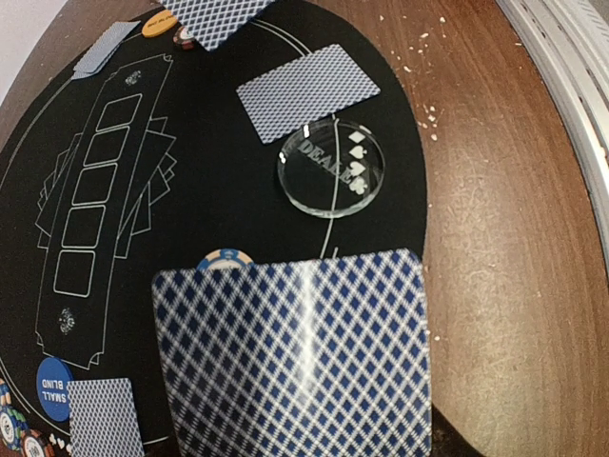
Q1. Checking: how far is pixel 563,43 from my camera right now? Use inches.
A1. I'd say 7.6 in.

Q2. Give the depth of pixel 359,228 relative to the camera. Use inches.
A2. Somewhere near 6.6 in.

Q3. what is distance of pixel 510,28 to the camera
Use inches.
A3. I'd estimate 8.0 in.

Q4. How do pixel 408,363 and pixel 520,138 compare, which is closer to the camera?
A4. It looks like pixel 408,363 is nearer.

Q5. Under 3 in from the camera, pixel 131,254? (yes/no)
A5. No

Q6. Please estimate how far pixel 131,254 lies from pixel 520,138. Use inches.
A6. ~10.4 in

Q7. From the camera, how far is pixel 137,288? Use inches.
A7. Pixel 137,288 sits about 7.0 in away.

